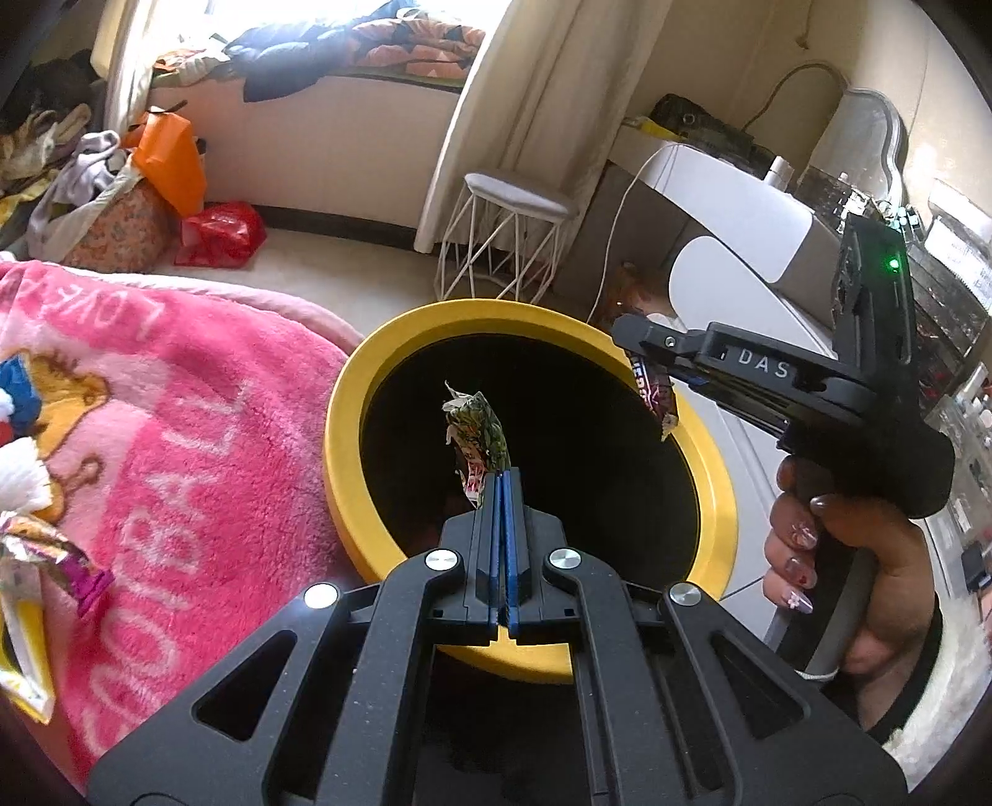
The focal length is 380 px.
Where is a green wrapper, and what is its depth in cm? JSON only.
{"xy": [476, 433], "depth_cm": 14.6}
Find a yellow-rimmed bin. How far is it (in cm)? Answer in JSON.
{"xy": [348, 433], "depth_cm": 17.4}
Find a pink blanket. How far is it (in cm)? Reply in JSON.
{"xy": [186, 433], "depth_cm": 16.1}
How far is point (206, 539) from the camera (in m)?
0.132
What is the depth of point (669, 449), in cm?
27.9
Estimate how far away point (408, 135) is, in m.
1.051
